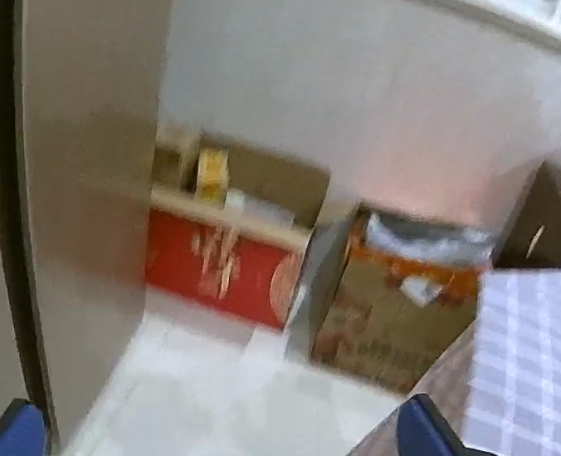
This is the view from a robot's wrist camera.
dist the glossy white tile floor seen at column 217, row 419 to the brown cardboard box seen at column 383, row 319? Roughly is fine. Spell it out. forty-five centimetres
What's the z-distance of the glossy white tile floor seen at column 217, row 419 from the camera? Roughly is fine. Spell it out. one hundred eleven centimetres
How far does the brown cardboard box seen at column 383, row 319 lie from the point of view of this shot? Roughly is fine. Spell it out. one hundred twenty centimetres
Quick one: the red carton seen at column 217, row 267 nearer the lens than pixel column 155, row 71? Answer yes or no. no
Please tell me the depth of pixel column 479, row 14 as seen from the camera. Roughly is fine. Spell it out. one hundred eight centimetres
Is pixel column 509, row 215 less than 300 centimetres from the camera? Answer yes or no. yes
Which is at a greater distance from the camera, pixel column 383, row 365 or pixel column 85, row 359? pixel column 383, row 365
